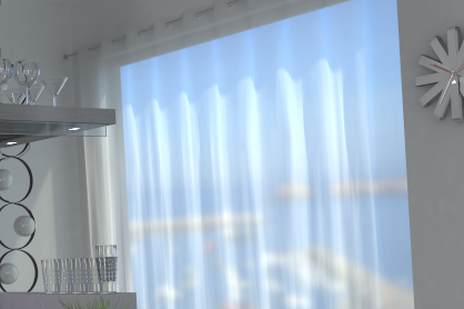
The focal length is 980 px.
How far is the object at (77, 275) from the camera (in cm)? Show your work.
Endpoints: (76, 258), (78, 293)
Actual size: about 12.0 cm
Apparent size = sqrt((78 - 76)^2 + (293 - 258)^2) = 35 px
Depth = focal length * actual size / apparent size = 980 * 12.0 / 35 = 336.0 cm
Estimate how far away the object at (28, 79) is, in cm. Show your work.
Endpoints: (27, 61), (27, 104)
Actual size: about 19.9 cm
Apparent size = 104 - 61 = 43 px
Depth = focal length * actual size / apparent size = 980 * 19.9 / 43 = 453.5 cm
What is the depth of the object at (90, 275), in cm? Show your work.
Endpoints: (87, 257), (89, 293)
Actual size: about 12.0 cm
Apparent size = sqrt((89 - 87)^2 + (293 - 257)^2) = 36 px
Depth = focal length * actual size / apparent size = 980 * 12.0 / 36 = 326.7 cm
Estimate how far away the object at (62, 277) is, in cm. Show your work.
Endpoints: (63, 258), (64, 293)
Actual size: about 12.2 cm
Apparent size = sqrt((64 - 63)^2 + (293 - 258)^2) = 35 px
Depth = focal length * actual size / apparent size = 980 * 12.2 / 35 = 341.6 cm
